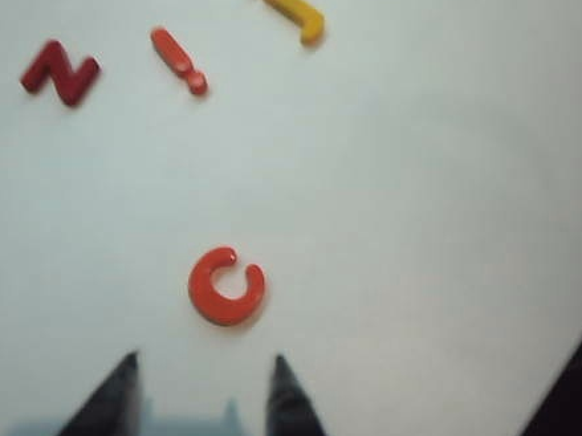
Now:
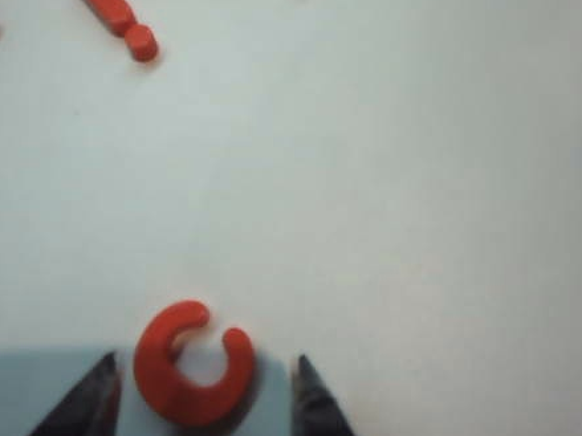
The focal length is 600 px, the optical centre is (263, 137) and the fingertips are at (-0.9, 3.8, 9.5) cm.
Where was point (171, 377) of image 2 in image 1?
[211, 292]
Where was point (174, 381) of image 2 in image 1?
[213, 295]
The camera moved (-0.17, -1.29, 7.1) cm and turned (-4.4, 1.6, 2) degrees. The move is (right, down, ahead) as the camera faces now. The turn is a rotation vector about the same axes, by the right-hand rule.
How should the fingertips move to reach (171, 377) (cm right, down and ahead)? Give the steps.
Same point in image 1: (211, 292)
Lens distortion: small
With the camera's turn undone = (211, 292) rotated by (4.4, -1.6, -2) degrees = (200, 246)
Shift in y = 246 − 377 = -131 px
Pixels from centre = 246 − 137 = 109 px
Depth = (focal length × move down − pixels from centre × move ahead) ÷ shift = (600 × (-1.29) − 109 × 7.1) ÷ (-131) = (-774 − 773.9) ÷ (-131) = -1547.9 ÷ (-131) = 11.8 cm
Right of the camera = (x − centre x) × depth ÷ focal length = (171 − 263) × 11.8 ÷ 600 = -1.8 cm
Down from the camera = (y − centre y) × depth ÷ focal length = (377 − 137) × 11.8 ÷ 600 = 4.7 cm
From the fingertips = (right, down, depth) − fingertips = (-1.8, 4.7, 11.8) − (-0.9, 3.8, 9.5) = (-0.9, 0.9, 2.3) cm
If I closed now, would that point be between the fingertips? no
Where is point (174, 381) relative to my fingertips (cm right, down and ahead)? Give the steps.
Same point in image 1: (213, 295)
Lens distortion: small
With the camera's turn undone = (213, 295) rotated by (4.4, -1.6, -2) degrees = (202, 249)
Shift in y = 249 − 381 = -132 px
Pixels from centre = 249 − 137 = 112 px
Depth = (focal length × move down − pixels from centre × move ahead) ÷ shift = (600 × (-1.29) − 112 × 7.1) ÷ (-132) = (-774 − 795.2) ÷ (-132) = -1569.2 ÷ (-132) = 11.9 cm
Right of the camera = (x − centre x) × depth ÷ focal length = (174 − 263) × 11.9 ÷ 600 = -1.8 cm
Down from the camera = (y − centre y) × depth ÷ focal length = (381 − 137) × 11.9 ÷ 600 = 4.8 cm
From the fingertips = (right, down, depth) − fingertips = (-1.8, 4.8, 11.9) − (-0.9, 3.8, 9.5) = (-0.9, 1.0, 2.4) cm
If I closed now, would that point be between the fingertips? no
